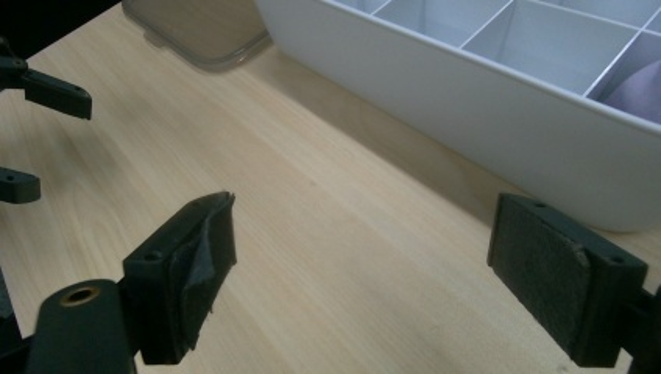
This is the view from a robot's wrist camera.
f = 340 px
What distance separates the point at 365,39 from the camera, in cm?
18.3 cm
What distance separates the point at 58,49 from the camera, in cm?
38.2 cm
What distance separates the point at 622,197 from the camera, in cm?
13.9 cm
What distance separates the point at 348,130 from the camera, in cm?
23.7 cm
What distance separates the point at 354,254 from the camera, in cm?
19.0 cm
